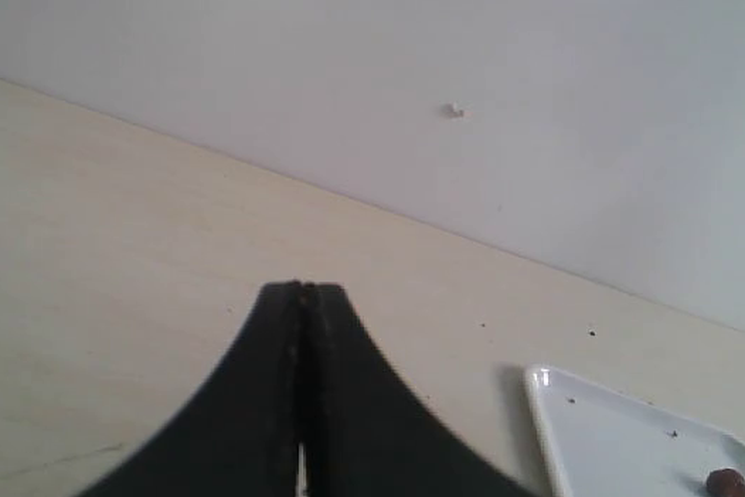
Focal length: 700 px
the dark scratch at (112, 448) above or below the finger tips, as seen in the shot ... below
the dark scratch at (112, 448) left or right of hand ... left
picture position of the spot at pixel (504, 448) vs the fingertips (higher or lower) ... lower
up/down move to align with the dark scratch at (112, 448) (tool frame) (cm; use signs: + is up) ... -19.4
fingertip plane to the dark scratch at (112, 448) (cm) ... 17.8
